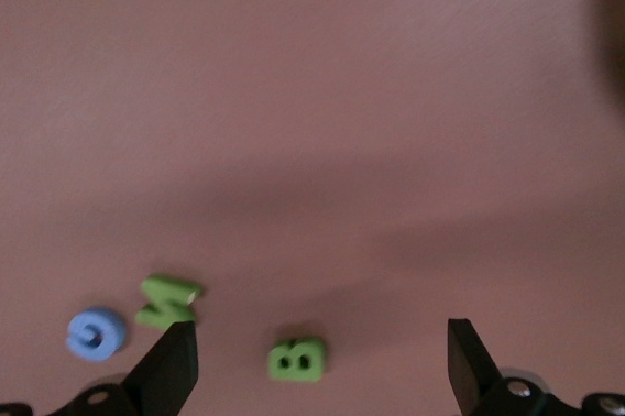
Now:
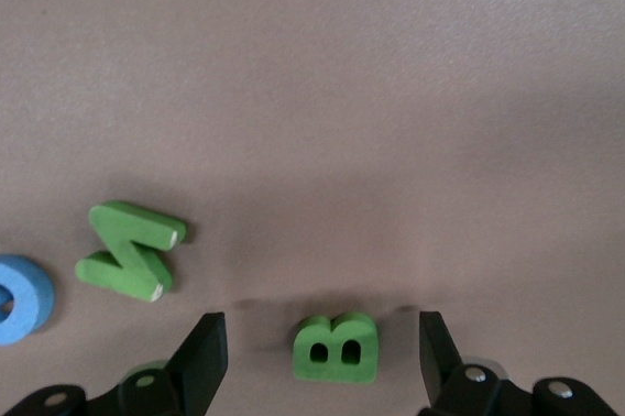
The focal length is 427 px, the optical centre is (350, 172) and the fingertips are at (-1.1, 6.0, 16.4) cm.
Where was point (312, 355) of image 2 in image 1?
[279, 365]
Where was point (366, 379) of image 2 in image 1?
[316, 378]
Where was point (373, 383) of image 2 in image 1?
[320, 380]
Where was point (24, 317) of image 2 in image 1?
[109, 344]
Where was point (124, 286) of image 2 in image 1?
[165, 326]
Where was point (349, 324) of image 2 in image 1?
[302, 344]
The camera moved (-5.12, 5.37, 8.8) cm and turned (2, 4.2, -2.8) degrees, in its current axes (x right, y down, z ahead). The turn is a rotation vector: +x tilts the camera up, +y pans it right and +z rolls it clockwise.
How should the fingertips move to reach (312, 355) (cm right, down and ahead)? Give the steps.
Match in image 1: (279, 365)
Lens distortion: small
Corrected for the turn = (279, 365) rotated by (-2, -4.2, 2.8) degrees = (235, 382)
Disparity in x = 235 - 312 = -77 px
Pixels from centre = 235 - 350 = -115 px
Depth = (focal length * move right - pixels from centre * move ahead) / disparity = (427 * (-5.12) - (-115) * 8.8) / (-77) = (-2186.24 - (-1012)) / (-77) = -1174.24 / (-77) = 15.2 cm
Right of the camera = (x - centre x) * depth / focal length = (312 - 350) * 15.2 / 427 = -1.4 cm
Down from the camera = (y - centre y) * depth / focal length = (355 - 172) * 15.2 / 427 = 6.5 cm
Offset = (right, down, depth) - fingertips = (-1.4, 6.5, 15.2) - (-1.1, 6.0, 16.4) = (-0.3, 0.5, -1.2) cm
Would the fingertips close on that exact spot? yes
